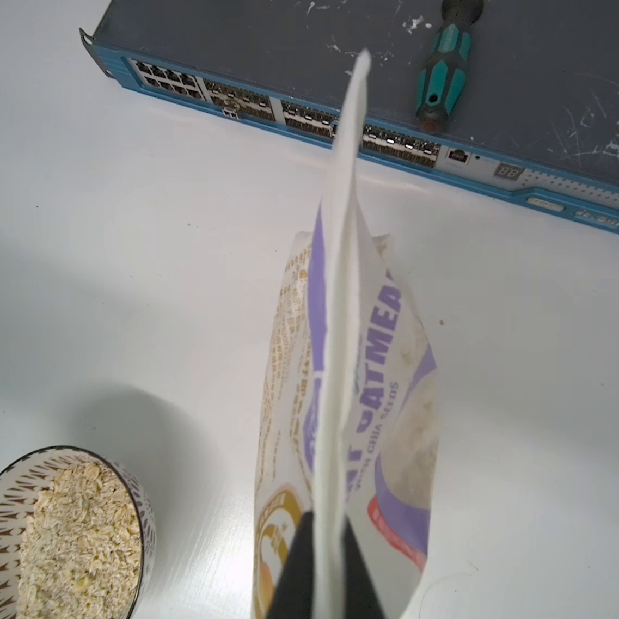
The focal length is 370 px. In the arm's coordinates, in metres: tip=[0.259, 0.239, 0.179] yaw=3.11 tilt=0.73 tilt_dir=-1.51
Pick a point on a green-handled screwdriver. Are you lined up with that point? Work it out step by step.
Green-handled screwdriver: pixel (441, 78)
Spot straight below the gripper: (343, 467)
Gap right in the picture ≈ 0.064 m
Gap up in the picture ≈ 0.220 m
Picture right, in the arm's axes = (cos(yaw), sin(yaw)) = (cos(3.11), sin(3.11)) = (-1.000, 0.032)
Picture up, in the arm's axes = (-sin(yaw), cos(yaw)) = (-0.032, -1.000)
Move = gap right * picture right + gap up * picture up = 0.064 * (-1.000, 0.032) + 0.220 * (-0.032, -1.000) = (-0.071, -0.218) m
New position = tip + move = (0.259, 0.239) + (-0.071, -0.218) = (0.188, 0.021) m
Distance to move = sqrt((-0.071)^2 + (-0.218)^2) = 0.229 m
Lined up (within 0.02 m)? 0.229 >= 0.02, so no
